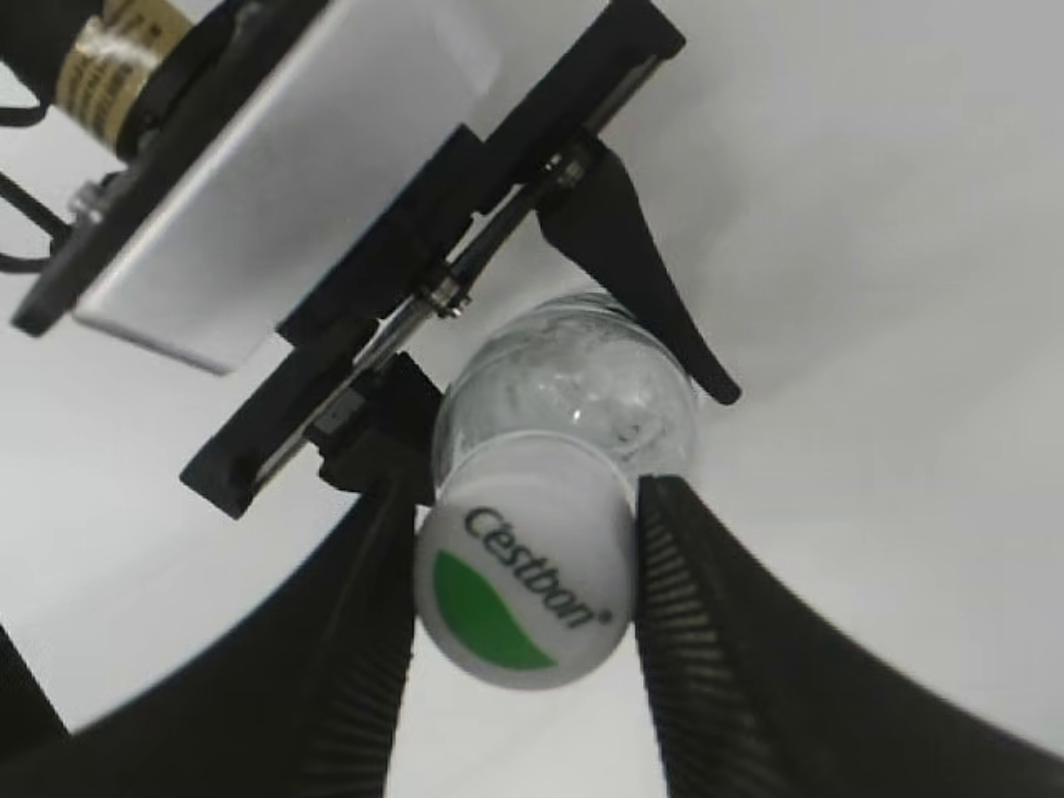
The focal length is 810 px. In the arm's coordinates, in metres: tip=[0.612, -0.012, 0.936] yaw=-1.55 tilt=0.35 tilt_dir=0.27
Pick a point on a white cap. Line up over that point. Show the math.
White cap: pixel (524, 582)
Where the gripper would land: (528, 540)
Offset right in the image ≈ 0.000 m
Offset up in the image ≈ -0.005 m
Image right, in the arm's axes = (cos(yaw), sin(yaw)) = (cos(-1.55), sin(-1.55)) = (0.021, -1.000)
Image up, in the arm's axes = (-sin(yaw), cos(yaw)) = (1.000, 0.021)
Move = offset right × image right + offset up × image up = 0.000 × (0.021, -1.000) + (-0.005) × (1.000, 0.021) = (-0.005, 0.000) m
Goal = tip + move = (0.612, -0.012) + (-0.005, 0.000) = (0.607, -0.012) m
Distance to move = √((-0.005)² + 0.000²) = 0.005 m
Lined up already (within 0.02 m)? 0.005 < 0.02, so yes
